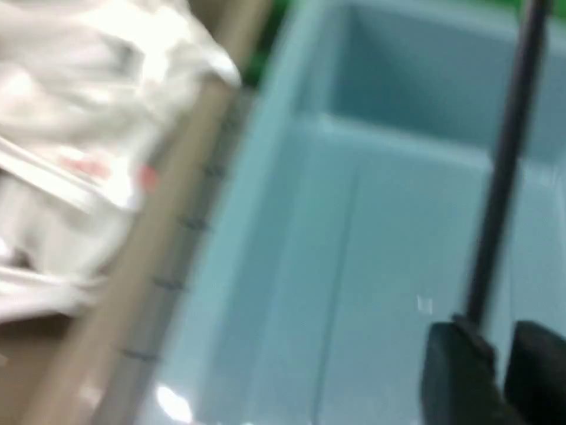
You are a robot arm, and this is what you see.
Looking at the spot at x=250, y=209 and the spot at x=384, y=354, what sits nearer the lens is the spot at x=250, y=209.
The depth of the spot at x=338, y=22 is 33.6cm.
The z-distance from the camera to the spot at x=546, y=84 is 33.8cm.
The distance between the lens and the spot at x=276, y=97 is 27.8cm.
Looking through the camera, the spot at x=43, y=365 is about 26.7cm away.
